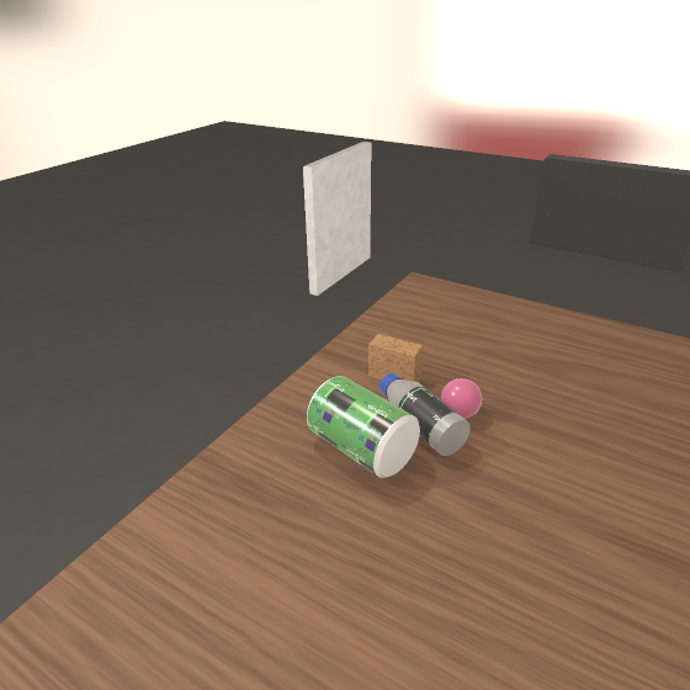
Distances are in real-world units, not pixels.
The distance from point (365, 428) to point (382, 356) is 172 millimetres.
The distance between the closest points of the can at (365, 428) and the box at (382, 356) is 80 millimetres.
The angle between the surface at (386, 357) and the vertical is 0°.
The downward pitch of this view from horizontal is 33°.
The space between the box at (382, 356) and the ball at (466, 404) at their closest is 48 millimetres.
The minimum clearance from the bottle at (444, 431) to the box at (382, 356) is 17 millimetres.
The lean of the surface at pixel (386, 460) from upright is 1°.
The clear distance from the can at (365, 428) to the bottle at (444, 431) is 11 millimetres.
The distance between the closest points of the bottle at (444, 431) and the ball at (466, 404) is 6 millimetres.
